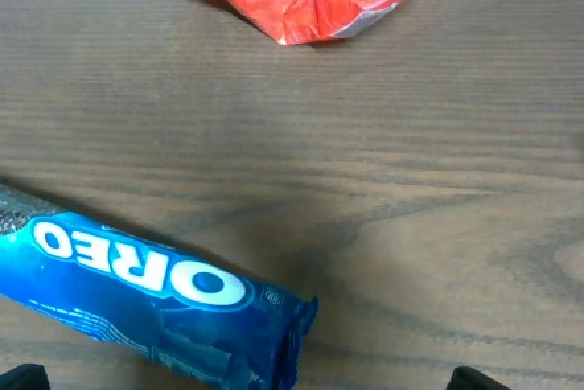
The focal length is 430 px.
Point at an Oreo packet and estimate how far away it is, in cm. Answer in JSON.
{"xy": [136, 294], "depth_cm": 16.2}
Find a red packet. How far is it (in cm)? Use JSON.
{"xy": [300, 20], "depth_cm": 23.9}
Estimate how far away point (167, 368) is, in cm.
19.1
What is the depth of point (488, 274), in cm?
20.3
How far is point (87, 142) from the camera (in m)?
0.231
